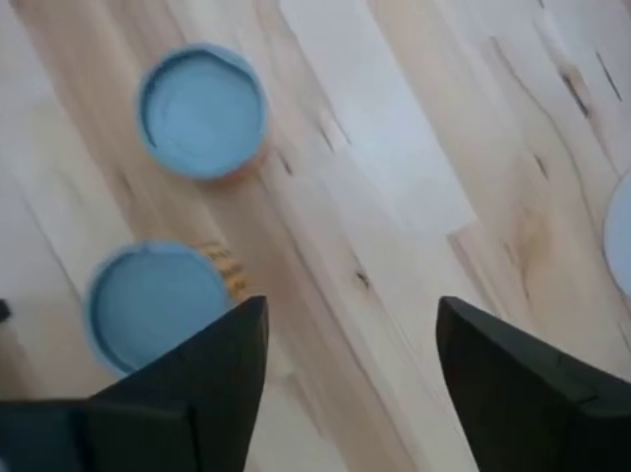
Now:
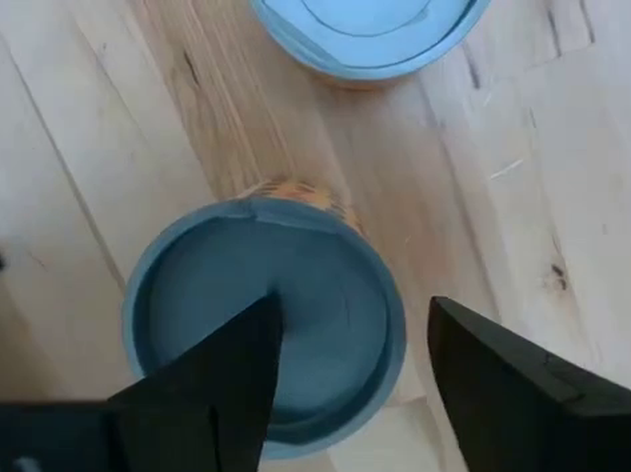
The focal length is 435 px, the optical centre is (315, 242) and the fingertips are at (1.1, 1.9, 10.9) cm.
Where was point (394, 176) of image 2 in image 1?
[252, 232]
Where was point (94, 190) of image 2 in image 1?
[69, 259]
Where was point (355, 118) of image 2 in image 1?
[225, 201]
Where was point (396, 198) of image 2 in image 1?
[256, 244]
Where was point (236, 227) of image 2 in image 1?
[140, 258]
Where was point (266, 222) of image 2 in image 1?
[155, 252]
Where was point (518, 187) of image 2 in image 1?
[325, 229]
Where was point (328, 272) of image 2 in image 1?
[197, 279]
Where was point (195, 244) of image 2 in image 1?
[119, 274]
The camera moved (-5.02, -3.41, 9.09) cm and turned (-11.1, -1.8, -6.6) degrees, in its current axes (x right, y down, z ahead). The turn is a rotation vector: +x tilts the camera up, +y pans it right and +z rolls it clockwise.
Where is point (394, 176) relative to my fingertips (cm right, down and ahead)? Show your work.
In image 1: (252, 232)
Lens distortion: small
With the camera's turn undone = (252, 232) rotated by (11.1, 1.8, 6.6) degrees = (271, 140)
Parallax in x = 271 - 394 = -123 px
Pixels from centre = 271 - 315 = -44 px
Depth = (focal length * move right - pixels from centre * move ahead) / parallax = (435 * (-5.02) - (-44) * 9.09) / (-123) = (-2183.7 - (-399.96)) / (-123) = -1783.74 / (-123) = 14.5 cm
Right of the camera = (x - centre x) * depth / focal length = (394 - 315) * 14.5 / 435 = 2.6 cm
Down from the camera = (y - centre y) * depth / focal length = (176 - 242) * 14.5 / 435 = -2.2 cm
Offset = (right, down, depth) - fingertips = (2.6, -2.2, 14.5) - (1.1, 1.9, 10.9) = (1.5, -4.1, 3.6) cm
Between the fingers? no
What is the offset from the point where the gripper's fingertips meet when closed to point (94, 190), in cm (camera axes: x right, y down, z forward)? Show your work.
In image 1: (69, 259)
Lens distortion: small
With the camera's turn undone = (69, 259) rotated by (11.1, 1.8, 6.6) degrees = (87, 147)
Parallax in y = 147 - 190 = -43 px
Pixels from centre = 147 - 242 = -95 px
Depth = (focal length * move down - pixels from centre * move ahead) / parallax = (435 * (-3.41) - (-95) * 9.09) / (-43) = (-1483.35 - (-863.55)) / (-43) = -619.8 / (-43) = 14.4 cm
Right of the camera = (x - centre x) * depth / focal length = (94 - 315) * 14.4 / 435 = -7.3 cm
Down from the camera = (y - centre y) * depth / focal length = (190 - 242) * 14.4 / 435 = -1.7 cm
Offset = (right, down, depth) - fingertips = (-7.3, -1.7, 14.4) - (1.1, 1.9, 10.9) = (-8.4, -3.6, 3.5) cm
Between the fingers? no
